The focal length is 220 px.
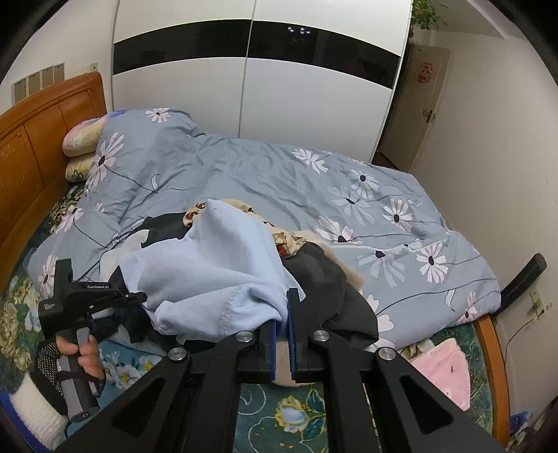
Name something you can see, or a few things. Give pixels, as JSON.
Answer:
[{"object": "wooden headboard", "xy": [38, 139]}, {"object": "pink cloth", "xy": [443, 369]}, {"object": "pale blue garment", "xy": [216, 265]}]

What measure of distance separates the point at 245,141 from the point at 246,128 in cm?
30.1

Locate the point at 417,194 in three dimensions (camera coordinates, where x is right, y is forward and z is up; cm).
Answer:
(76.0, 97.3, 25.0)

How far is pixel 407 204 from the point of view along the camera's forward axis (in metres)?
0.807

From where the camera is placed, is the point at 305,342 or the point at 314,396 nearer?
the point at 305,342

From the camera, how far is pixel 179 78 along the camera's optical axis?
976 mm

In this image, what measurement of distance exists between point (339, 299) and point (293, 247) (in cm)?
13.4

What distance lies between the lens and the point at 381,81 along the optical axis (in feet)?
3.500

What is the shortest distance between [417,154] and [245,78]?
2257mm

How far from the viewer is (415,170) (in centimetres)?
222.8

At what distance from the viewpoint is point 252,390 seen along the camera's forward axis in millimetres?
372

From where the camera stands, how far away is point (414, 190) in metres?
1.002

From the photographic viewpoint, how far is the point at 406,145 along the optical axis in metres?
2.329

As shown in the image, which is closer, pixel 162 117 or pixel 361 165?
pixel 162 117

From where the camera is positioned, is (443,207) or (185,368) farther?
(443,207)

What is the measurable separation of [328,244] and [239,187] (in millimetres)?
412

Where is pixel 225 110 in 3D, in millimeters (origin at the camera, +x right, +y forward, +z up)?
(-351, 1214, 867)

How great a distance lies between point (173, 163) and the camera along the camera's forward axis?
32.47 inches
